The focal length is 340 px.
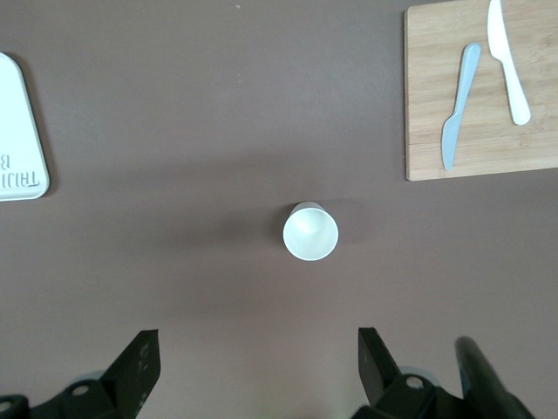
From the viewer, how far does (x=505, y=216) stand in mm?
534

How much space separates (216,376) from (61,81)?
1.843ft

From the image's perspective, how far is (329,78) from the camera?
491mm

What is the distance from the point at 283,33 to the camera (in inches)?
18.79

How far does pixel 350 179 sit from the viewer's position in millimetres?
528

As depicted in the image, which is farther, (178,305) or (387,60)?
(178,305)

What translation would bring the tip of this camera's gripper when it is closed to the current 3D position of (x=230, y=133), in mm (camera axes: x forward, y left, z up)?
(352, 66, 177)

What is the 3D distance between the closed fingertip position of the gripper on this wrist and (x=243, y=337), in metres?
0.477

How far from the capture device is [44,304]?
601 millimetres

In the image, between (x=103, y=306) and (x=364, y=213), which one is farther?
(x=103, y=306)

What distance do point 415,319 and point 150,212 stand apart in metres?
0.488

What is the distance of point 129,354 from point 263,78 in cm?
44.5

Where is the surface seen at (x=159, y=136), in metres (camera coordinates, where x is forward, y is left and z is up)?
(0.520, 0.188, 0.115)

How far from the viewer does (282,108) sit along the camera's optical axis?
504mm

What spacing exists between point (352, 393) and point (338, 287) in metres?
0.223

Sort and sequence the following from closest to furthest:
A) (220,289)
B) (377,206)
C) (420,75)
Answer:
(420,75), (377,206), (220,289)

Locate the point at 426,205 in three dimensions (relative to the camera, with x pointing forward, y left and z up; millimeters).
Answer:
(534, -232, 9)

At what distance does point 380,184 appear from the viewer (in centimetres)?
52.9

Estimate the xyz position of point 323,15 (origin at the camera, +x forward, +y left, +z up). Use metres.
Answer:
(0.470, -0.060, 0.274)

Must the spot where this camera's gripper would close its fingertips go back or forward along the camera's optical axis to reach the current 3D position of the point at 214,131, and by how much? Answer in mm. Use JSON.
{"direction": "forward", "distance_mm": 351}

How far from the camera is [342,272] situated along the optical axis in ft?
1.865

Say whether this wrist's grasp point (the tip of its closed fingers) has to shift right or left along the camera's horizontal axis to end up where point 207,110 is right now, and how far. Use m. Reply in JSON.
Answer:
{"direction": "left", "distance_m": 0.101}

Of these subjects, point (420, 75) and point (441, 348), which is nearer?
point (420, 75)

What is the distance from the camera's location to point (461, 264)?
1.830ft

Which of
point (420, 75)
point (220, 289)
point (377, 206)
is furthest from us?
point (220, 289)

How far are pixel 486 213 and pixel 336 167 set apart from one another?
25.2 cm

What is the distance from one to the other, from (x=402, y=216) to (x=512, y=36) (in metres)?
0.291
